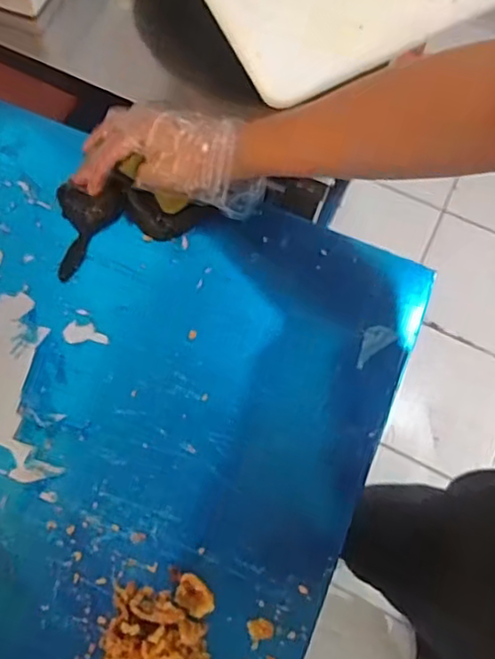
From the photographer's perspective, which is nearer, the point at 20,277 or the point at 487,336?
the point at 20,277

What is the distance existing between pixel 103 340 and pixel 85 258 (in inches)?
3.26

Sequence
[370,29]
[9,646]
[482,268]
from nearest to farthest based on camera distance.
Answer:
[9,646] → [370,29] → [482,268]

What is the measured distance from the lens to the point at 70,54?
2.416ft

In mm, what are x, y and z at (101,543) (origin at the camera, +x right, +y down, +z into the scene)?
(-119, 169, 504)

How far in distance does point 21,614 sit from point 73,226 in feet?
1.095

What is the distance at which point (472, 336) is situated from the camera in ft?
5.024

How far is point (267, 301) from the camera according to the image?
1.898 feet

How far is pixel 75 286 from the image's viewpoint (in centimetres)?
56.5

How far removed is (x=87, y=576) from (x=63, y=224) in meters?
0.312

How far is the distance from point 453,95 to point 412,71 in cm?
3.3

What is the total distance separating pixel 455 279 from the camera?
1532 millimetres

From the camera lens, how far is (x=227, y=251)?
586mm

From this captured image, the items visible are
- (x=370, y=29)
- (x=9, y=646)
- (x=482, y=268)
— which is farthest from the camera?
(x=482, y=268)

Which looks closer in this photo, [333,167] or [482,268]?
[333,167]

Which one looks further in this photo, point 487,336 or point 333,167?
point 487,336

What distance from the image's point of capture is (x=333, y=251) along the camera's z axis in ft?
1.949

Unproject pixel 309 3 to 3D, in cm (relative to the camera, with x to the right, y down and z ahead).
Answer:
(5.5, -30.3, 56.5)

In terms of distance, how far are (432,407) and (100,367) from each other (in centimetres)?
111.1

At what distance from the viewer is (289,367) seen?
561 millimetres

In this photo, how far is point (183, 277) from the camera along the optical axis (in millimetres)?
577

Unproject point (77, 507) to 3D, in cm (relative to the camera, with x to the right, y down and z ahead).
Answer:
(-14.1, 14.3, 51.1)

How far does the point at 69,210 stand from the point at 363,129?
0.289 meters
